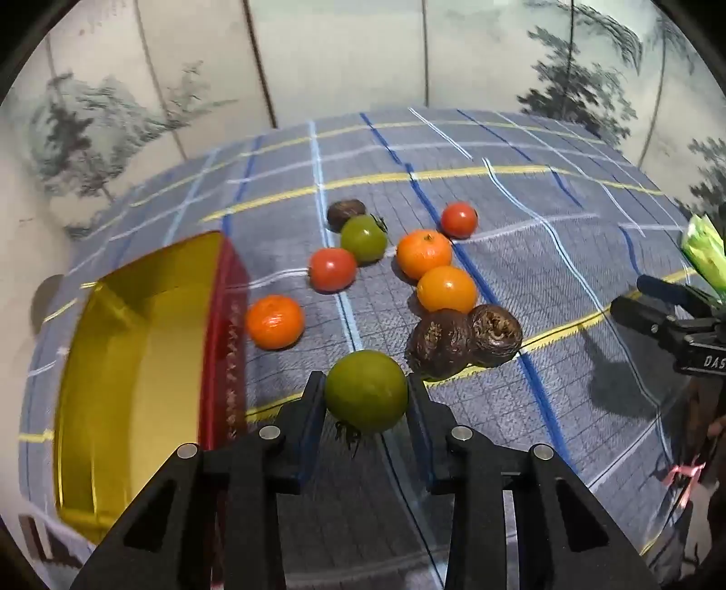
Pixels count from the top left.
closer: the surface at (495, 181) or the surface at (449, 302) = the surface at (449, 302)
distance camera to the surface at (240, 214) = 26.9 centimeters
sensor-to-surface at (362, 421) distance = 10.2 centimeters
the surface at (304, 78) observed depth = 60.8 centimeters
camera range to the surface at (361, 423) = 10.2 centimeters
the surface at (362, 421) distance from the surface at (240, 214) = 25.8 centimeters
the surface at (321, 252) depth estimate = 19.5 centimeters
